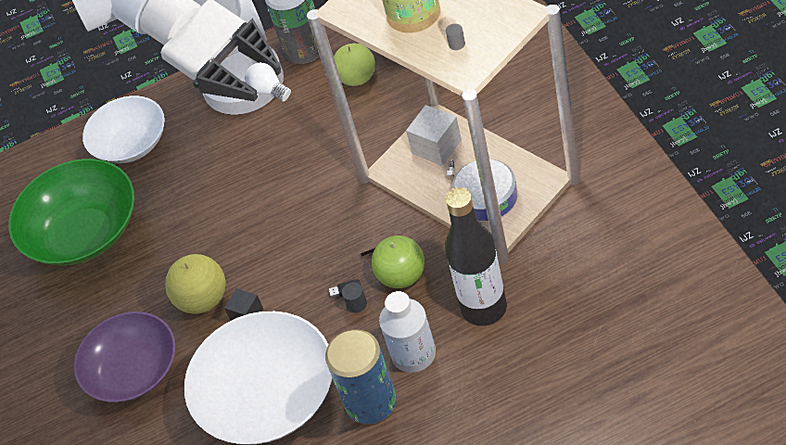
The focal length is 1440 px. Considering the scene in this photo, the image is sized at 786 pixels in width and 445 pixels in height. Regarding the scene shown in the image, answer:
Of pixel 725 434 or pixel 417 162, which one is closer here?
pixel 725 434

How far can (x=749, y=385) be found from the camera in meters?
1.721

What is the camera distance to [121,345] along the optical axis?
191.5 cm

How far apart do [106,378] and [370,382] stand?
394mm

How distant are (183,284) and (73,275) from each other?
0.706 feet

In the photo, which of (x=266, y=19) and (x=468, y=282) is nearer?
(x=468, y=282)

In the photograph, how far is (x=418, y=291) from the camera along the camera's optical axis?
6.194 ft

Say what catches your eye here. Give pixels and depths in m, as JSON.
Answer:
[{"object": "bowl", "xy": [258, 377], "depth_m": 1.847}]

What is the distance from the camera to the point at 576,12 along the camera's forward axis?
305.5 cm

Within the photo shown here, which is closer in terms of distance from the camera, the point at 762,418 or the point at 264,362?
the point at 762,418

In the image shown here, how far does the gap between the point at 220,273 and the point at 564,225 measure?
0.459 meters

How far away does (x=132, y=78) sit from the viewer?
317.6 cm

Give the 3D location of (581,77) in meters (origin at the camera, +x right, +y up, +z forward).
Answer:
(0.269, 0.207, 2.059)

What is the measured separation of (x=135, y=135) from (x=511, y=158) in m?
0.569

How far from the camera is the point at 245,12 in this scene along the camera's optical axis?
2.027 metres

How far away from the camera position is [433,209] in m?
1.951

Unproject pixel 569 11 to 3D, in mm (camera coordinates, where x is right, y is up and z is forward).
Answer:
(375, 447, 3060)

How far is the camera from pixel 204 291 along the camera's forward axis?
1.880 metres
